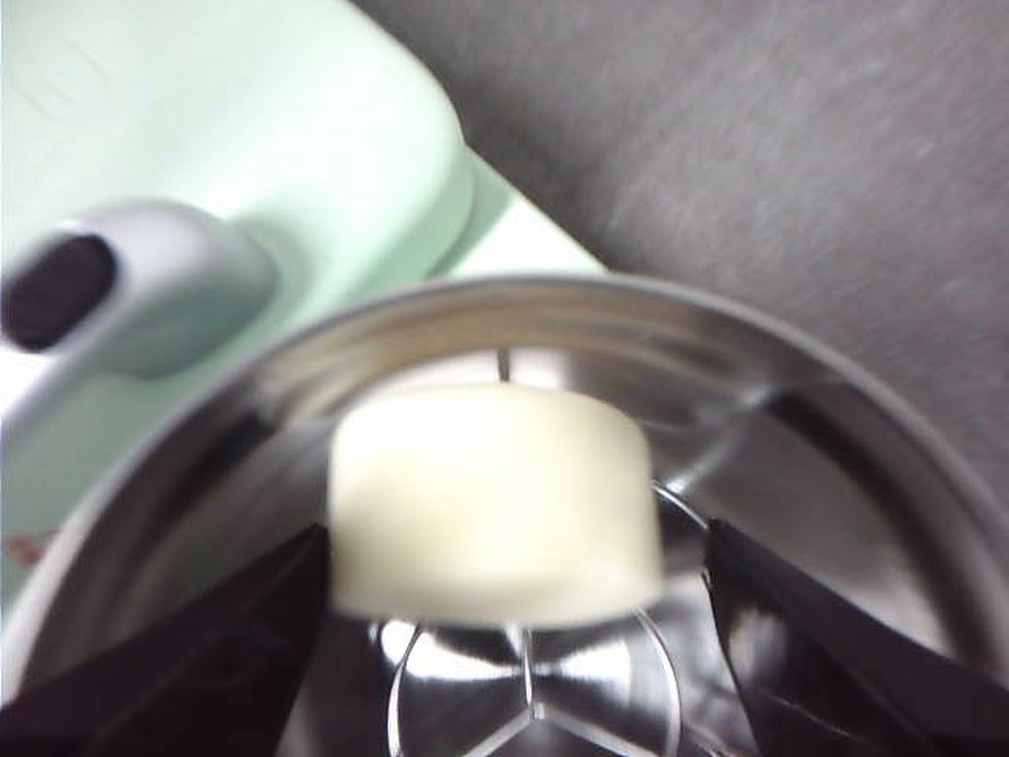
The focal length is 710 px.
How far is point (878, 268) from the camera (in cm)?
25.1
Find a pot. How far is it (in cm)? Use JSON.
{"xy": [631, 308], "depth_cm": 10.8}
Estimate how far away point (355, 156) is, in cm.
16.7
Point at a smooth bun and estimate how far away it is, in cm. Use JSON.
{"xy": [491, 497], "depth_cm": 10.8}
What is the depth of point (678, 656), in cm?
15.8
